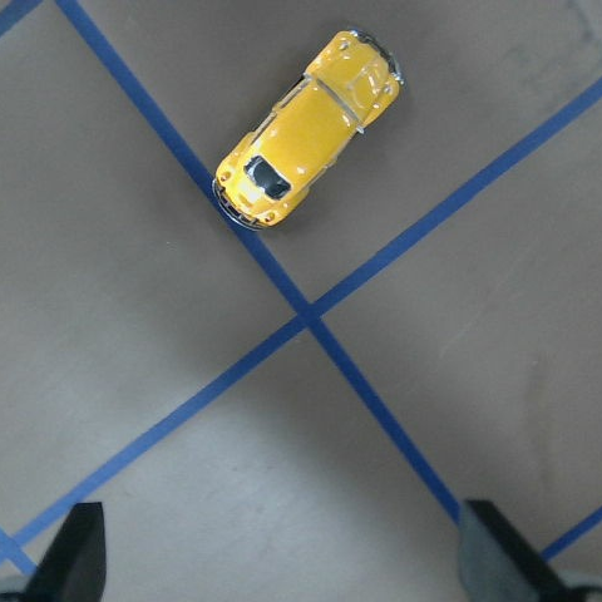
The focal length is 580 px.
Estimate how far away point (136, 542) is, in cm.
37.9
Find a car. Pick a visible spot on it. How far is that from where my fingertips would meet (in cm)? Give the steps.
Where the fingertips would meet: at (285, 511), depth ≈ 16.0 cm
Car: at (353, 80), depth ≈ 30.1 cm
Forward = object depth − fingertip depth = 30.1 − 16.0 = 14.1 cm
Right of the fingertips ≈ 4.6 cm
Down from the fingertips ≈ -17.2 cm
Total distance = √(forward² + right² + down²) = √(14.1² + 4.6² + (-17.2)²) = 22.7 cm
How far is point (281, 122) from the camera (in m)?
0.301
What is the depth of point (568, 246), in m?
0.368
